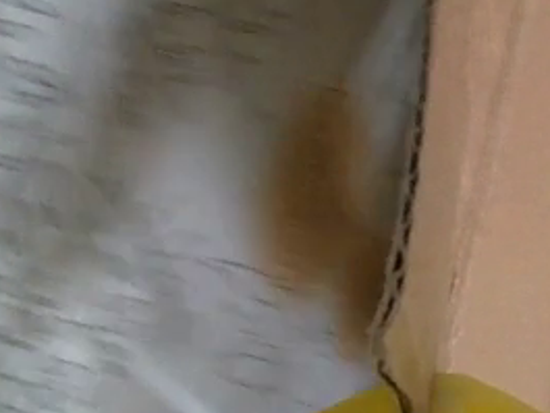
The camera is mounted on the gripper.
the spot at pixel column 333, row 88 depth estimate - 14.8 centimeters
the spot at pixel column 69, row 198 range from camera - 10.2 centimeters
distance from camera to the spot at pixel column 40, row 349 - 10.4 centimeters
